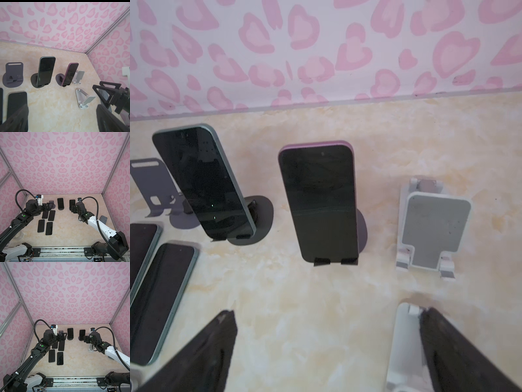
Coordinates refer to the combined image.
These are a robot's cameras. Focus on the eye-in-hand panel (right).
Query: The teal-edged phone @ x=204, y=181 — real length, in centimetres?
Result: 14.7 centimetres
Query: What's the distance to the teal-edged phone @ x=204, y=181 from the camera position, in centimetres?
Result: 25.6 centimetres
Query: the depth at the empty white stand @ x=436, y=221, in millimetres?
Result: 240 millimetres
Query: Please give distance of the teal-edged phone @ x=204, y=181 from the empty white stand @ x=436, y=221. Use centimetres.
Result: 26.7 centimetres
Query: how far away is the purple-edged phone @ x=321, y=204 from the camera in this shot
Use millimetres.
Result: 226 millimetres
